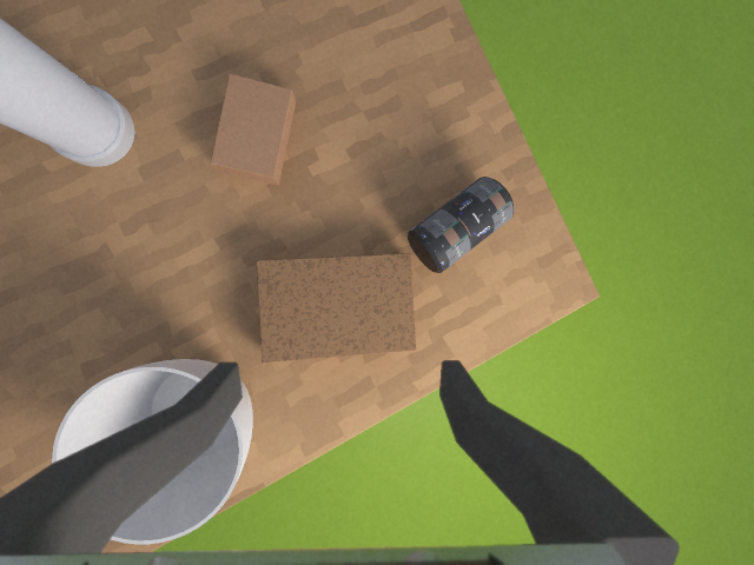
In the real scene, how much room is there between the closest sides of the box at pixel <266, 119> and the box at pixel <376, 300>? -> 9.8 centimeters
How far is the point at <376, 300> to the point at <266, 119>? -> 25.4 centimeters
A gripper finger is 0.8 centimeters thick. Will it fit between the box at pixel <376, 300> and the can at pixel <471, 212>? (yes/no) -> Yes
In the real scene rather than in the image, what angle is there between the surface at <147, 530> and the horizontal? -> 87 degrees
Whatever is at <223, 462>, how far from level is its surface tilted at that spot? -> 72 degrees
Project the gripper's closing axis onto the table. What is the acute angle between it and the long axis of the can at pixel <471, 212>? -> 37 degrees
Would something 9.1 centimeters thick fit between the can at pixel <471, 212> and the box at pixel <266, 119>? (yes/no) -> Yes
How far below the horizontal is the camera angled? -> 84 degrees
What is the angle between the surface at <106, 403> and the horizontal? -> 81 degrees
